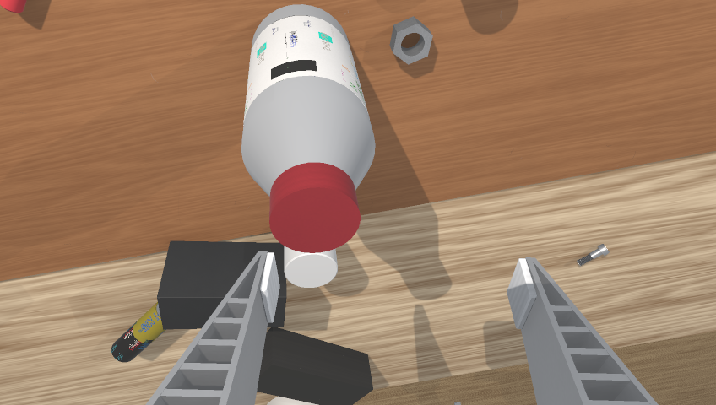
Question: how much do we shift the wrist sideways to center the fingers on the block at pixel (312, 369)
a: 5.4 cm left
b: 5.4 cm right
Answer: a: 5.4 cm left

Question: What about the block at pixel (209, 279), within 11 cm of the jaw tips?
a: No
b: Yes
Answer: a: No

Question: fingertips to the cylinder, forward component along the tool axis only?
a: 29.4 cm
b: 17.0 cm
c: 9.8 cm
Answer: c: 9.8 cm

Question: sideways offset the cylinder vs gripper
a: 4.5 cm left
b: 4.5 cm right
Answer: a: 4.5 cm left

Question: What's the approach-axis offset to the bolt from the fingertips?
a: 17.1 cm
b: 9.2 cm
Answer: a: 17.1 cm

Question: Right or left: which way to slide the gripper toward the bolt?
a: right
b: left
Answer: a: right

